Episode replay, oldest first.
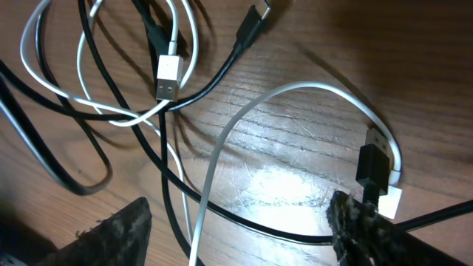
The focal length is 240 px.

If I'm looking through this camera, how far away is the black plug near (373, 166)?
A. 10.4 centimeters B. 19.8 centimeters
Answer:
A
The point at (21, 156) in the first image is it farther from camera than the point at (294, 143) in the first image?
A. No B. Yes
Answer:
B
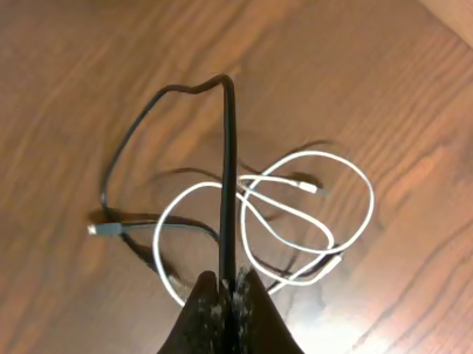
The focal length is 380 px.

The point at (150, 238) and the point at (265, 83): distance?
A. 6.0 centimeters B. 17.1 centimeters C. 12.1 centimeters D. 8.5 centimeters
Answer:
B
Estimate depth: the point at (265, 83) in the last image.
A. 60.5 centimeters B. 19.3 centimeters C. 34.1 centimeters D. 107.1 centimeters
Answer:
C
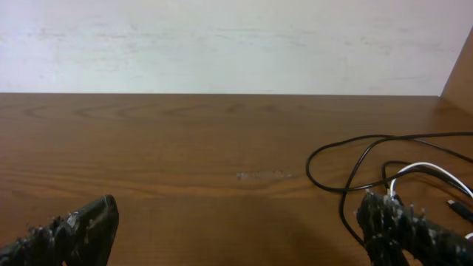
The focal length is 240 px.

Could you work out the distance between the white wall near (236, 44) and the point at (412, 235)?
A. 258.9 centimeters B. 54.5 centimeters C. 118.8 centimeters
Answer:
B
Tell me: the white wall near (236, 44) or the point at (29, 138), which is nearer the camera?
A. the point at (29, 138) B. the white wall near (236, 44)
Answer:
A
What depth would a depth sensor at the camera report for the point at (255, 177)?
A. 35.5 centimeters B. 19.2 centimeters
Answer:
A
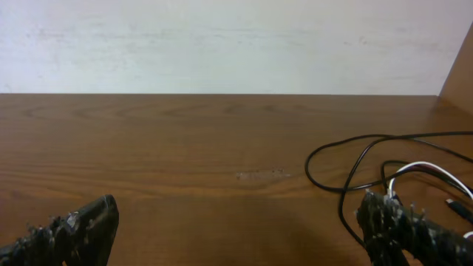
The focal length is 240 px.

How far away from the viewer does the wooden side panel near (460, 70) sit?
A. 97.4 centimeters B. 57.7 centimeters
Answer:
B
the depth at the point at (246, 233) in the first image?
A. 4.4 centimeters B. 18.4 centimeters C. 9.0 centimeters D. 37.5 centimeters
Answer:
B
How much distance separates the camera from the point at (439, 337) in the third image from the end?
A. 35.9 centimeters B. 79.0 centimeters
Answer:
A
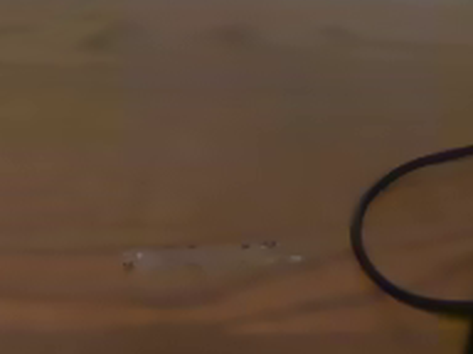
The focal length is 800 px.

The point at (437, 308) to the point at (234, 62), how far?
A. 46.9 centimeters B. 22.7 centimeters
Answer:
B
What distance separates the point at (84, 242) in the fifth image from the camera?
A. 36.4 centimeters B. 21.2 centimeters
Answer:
A
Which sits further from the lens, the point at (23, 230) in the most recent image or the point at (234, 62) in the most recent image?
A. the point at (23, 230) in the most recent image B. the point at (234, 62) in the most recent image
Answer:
B
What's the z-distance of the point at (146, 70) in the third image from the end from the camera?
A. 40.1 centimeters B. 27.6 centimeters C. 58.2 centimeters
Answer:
C
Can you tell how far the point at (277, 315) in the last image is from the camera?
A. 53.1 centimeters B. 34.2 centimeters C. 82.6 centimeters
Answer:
B
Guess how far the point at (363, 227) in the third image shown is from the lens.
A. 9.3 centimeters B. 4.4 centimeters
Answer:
A
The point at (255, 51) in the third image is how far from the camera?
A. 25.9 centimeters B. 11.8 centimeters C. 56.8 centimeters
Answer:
C
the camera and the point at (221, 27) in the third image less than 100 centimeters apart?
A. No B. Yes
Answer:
B
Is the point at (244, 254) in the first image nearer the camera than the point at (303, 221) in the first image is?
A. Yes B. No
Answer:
B
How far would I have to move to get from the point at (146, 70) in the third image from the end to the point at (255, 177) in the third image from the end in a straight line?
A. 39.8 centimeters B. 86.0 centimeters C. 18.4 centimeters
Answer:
A
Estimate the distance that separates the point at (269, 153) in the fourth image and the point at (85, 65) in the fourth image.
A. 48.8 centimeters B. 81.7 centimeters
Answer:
A
